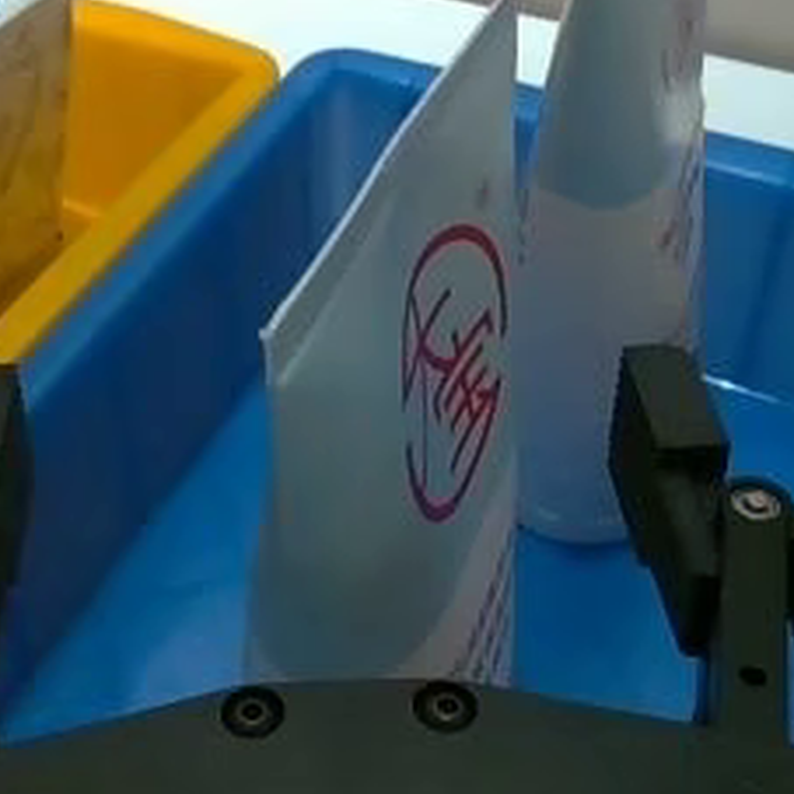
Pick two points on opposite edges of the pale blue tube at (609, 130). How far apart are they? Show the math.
True span: about 3.0 cm
Edge pixels: (537, 128), (705, 133)
Span in the image = sqrt((705 - 537)^2 + (133 - 128)^2) = 168 px
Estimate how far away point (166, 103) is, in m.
0.37
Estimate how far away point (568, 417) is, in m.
0.28
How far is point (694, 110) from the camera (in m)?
0.24
